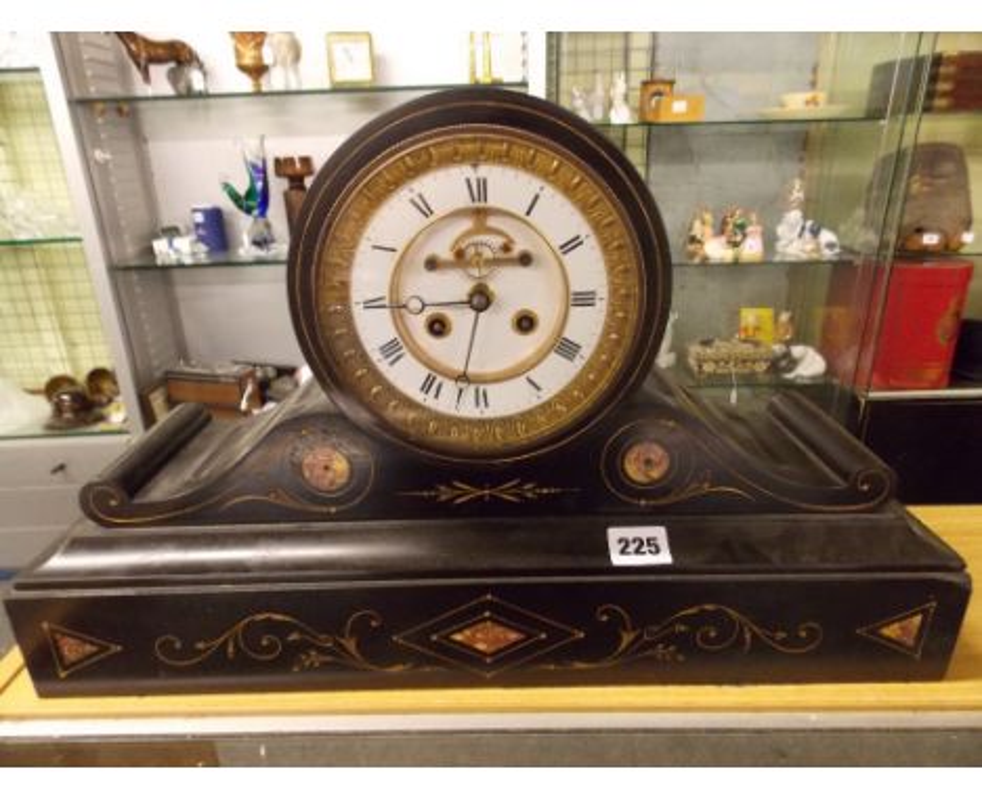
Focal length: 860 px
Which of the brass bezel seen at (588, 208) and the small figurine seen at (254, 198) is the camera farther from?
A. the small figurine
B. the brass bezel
A

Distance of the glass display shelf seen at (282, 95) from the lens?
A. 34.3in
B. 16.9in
A

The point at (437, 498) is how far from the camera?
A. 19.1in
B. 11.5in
A

